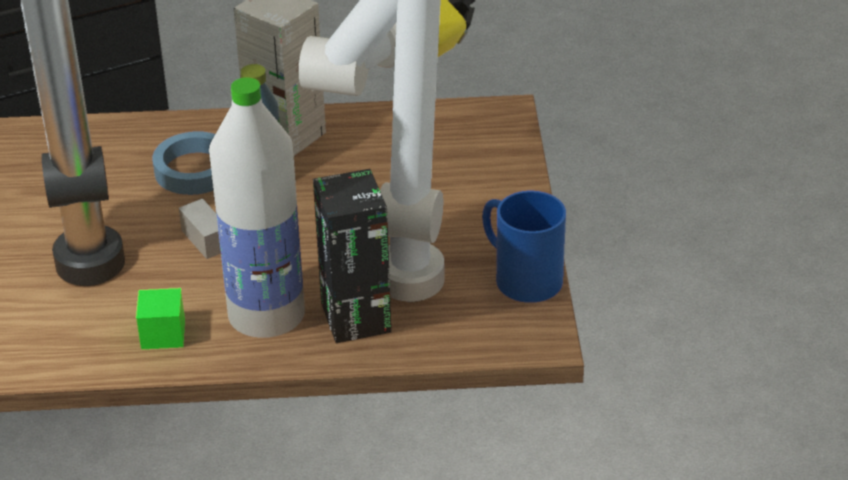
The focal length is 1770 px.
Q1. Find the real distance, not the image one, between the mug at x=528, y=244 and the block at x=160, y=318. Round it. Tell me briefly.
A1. Best guess: 0.4m.

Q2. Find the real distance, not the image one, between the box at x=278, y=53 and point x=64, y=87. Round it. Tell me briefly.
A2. Best guess: 0.3m.

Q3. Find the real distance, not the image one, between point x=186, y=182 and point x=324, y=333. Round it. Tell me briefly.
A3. Best guess: 0.3m.

